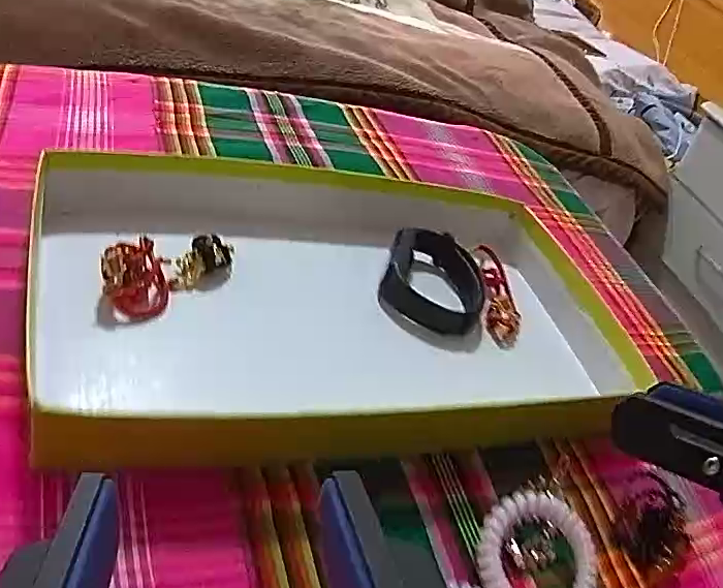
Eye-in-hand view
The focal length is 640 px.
Question: Which lies at a shorter distance from the camera: the surface at x=313, y=493 or the surface at x=661, y=202? Use a full sentence.
Answer: Looking at the surface at x=313, y=493 and the surface at x=661, y=202, what sits nearer the lens is the surface at x=313, y=493.

Question: how much behind the surface at x=310, y=550 is the surface at x=453, y=385
Use a full sentence.
Answer: The range offset of the surface at x=453, y=385 beyond the surface at x=310, y=550 is 86 millimetres.

Question: How far is the surface at x=120, y=470 from me, looking through this camera? Use a full sentence.
Answer: Judging by eye, the surface at x=120, y=470 is 189 millimetres from the camera.

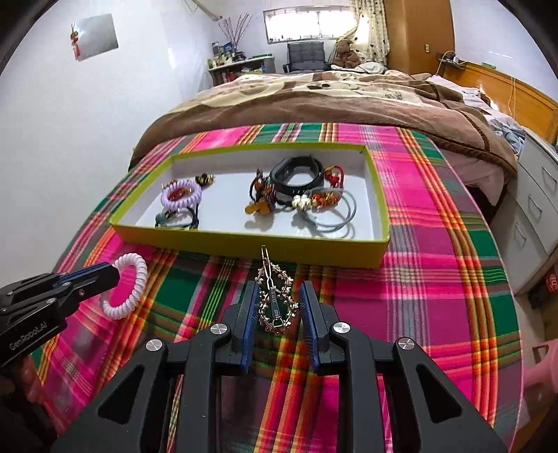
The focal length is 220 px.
Question: Which lies at a shorter distance from the camera: the surface at x=402, y=188 or the surface at x=379, y=211? Use a full sentence.
Answer: Looking at the surface at x=402, y=188 and the surface at x=379, y=211, what sits nearer the lens is the surface at x=379, y=211.

Question: how much behind the surface at x=326, y=385 is the surface at x=399, y=86
Use a full sentence.
Answer: The range offset of the surface at x=399, y=86 beyond the surface at x=326, y=385 is 710 millimetres.

Question: How far is the surface at x=274, y=389 from me, looking through this camera? Use a full sentence.
Answer: Judging by eye, the surface at x=274, y=389 is 105 millimetres from the camera.

